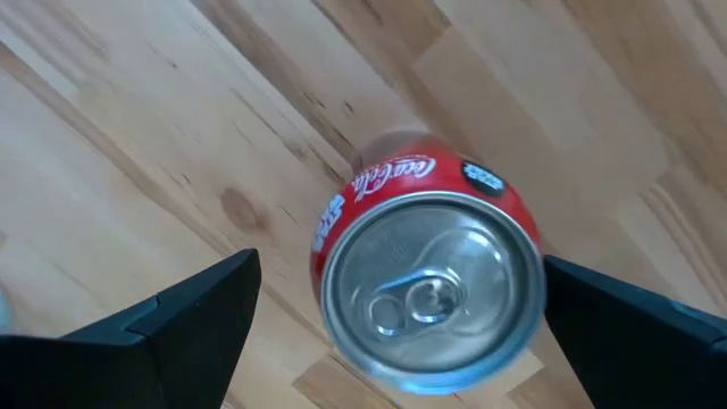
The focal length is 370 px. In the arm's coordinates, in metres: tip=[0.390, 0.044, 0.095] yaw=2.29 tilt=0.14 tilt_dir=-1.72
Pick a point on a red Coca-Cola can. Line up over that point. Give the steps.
Red Coca-Cola can: pixel (426, 273)
Where the gripper would land: (407, 268)
Offset right in the picture ≈ 0.004 m
Offset up in the picture ≈ 0.007 m
Picture right, in the arm's axes = (cos(yaw), sin(yaw)) = (cos(2.29), sin(2.29)) = (-0.659, 0.752)
Picture up, in the arm's axes = (-sin(yaw), cos(yaw)) = (-0.752, -0.659)
Move = offset right · picture right + offset up · picture up = 0.004 · (-0.659, 0.752) + 0.007 · (-0.752, -0.659) = (-0.008, -0.002) m
New position = tip + move = (0.390, 0.044) + (-0.008, -0.002) = (0.382, 0.042) m
Length of the move = √((-0.008)² + (-0.002)²) = 0.008 m
Already lined up (within 0.02 m)? 0.008 < 0.02, so yes
